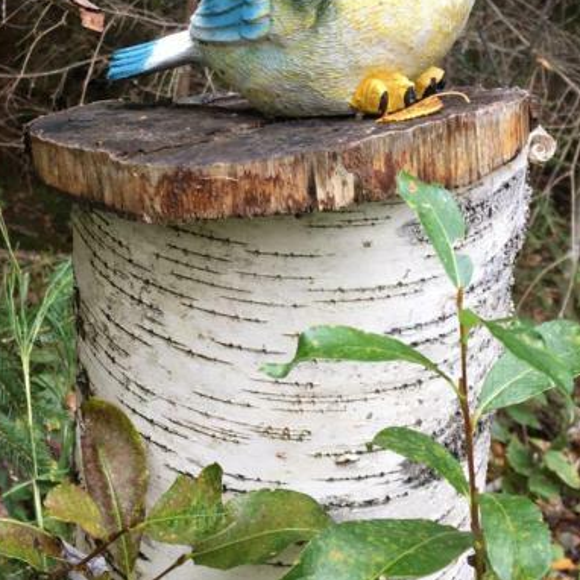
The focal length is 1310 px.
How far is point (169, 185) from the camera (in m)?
0.624
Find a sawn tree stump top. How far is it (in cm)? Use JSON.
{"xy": [263, 157], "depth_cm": 62.1}
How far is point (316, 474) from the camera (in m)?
0.645
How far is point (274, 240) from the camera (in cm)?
63.7
